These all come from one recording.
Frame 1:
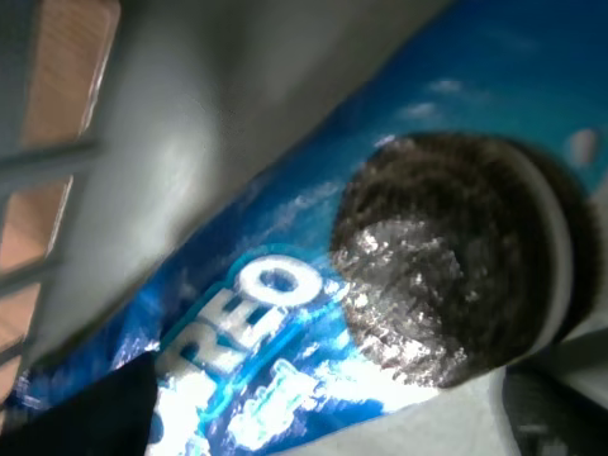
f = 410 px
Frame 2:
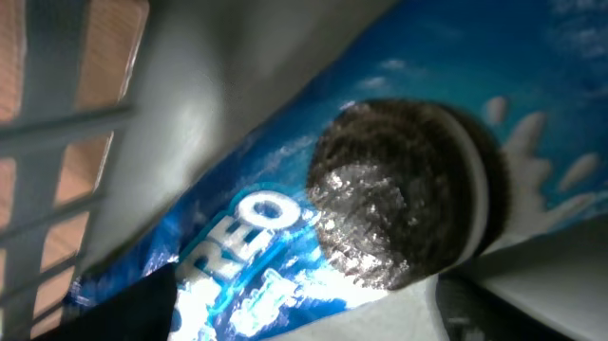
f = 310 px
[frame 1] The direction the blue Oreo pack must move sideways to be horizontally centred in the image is left.
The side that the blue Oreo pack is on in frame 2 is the right.
